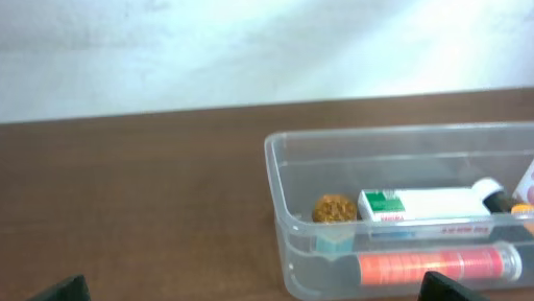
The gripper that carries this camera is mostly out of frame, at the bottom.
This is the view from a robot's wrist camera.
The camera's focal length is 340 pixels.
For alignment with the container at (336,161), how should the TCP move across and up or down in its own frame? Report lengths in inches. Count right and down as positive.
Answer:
3.2, 2.8
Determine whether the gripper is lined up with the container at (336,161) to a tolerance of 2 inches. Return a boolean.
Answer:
False
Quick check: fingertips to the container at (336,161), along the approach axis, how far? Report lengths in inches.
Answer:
9.8
